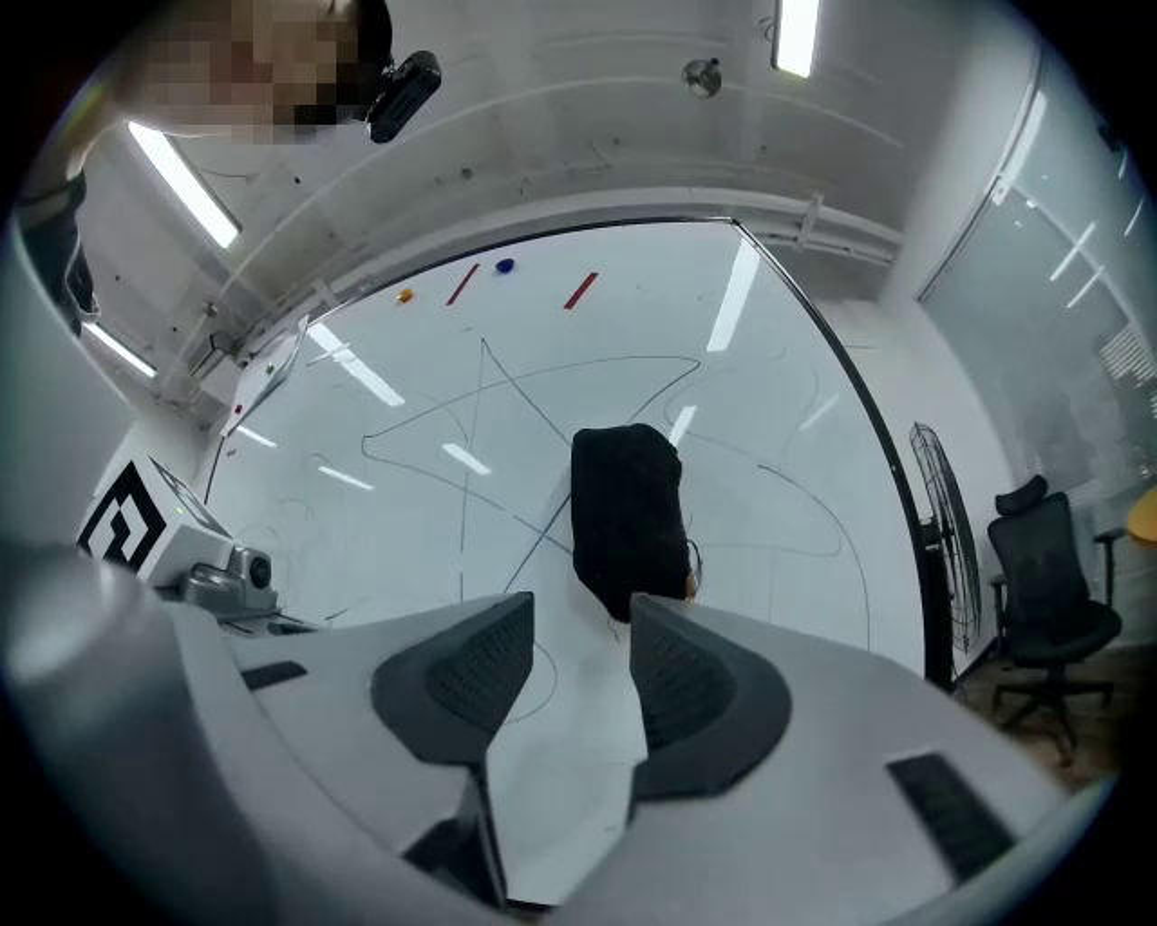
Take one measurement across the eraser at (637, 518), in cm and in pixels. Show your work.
Physical size ≈ 6.7 cm
Edge pixels: (573, 531), (680, 510)
Apparent size = √((680 - 573)² + (531 - 510)²) = 109 px
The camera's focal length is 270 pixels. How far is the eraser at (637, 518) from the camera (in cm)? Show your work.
Distance = focal length × physical size / apparent size = 270 × 6.7 / 109 = 16.6 cm
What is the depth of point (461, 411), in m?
0.262
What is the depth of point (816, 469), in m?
0.196
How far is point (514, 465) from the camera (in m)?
0.232
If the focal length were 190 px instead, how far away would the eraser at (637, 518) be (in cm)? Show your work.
Distance = focal length × physical size / apparent size = 190 × 6.7 / 109 = 11.7 cm
